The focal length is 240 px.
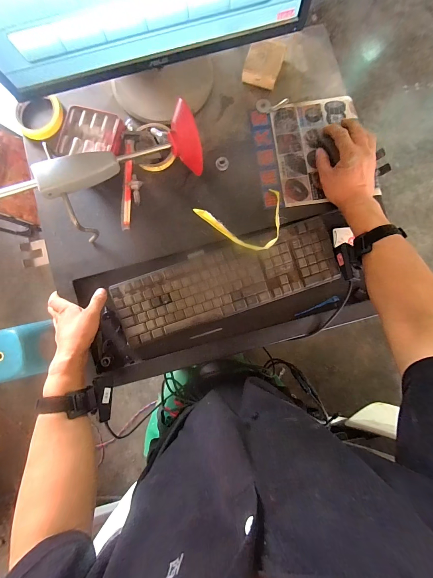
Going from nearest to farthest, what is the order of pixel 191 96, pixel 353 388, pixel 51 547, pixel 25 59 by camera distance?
pixel 51 547
pixel 25 59
pixel 191 96
pixel 353 388

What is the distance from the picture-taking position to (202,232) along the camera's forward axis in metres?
0.467

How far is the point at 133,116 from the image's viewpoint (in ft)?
1.566

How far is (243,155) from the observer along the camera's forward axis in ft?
1.568

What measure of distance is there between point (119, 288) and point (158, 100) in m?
0.377

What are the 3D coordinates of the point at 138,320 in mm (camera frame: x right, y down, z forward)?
(-144, 58, 455)

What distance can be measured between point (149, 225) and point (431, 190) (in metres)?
1.687

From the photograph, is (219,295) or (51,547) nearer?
(51,547)

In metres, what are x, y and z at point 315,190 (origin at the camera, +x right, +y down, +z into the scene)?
(0.190, -0.188, 0.469)

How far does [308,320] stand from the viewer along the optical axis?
462mm

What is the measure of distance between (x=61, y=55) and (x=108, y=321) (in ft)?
1.423

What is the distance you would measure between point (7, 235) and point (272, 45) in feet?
5.329

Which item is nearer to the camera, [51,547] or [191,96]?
[51,547]

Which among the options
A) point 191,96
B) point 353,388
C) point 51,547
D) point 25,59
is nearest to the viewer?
point 51,547

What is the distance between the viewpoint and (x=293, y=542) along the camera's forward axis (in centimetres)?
17.6

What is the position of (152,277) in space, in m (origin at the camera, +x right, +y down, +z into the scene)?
(-0.119, -0.021, 0.456)

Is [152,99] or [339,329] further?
[339,329]

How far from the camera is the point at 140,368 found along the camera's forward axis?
48.0 cm

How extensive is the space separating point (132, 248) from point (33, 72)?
30.5 centimetres

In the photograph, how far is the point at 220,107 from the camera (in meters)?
0.485

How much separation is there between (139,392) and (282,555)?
1.395 meters

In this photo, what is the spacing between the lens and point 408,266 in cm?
33.3

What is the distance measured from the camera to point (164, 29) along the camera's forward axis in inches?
14.58
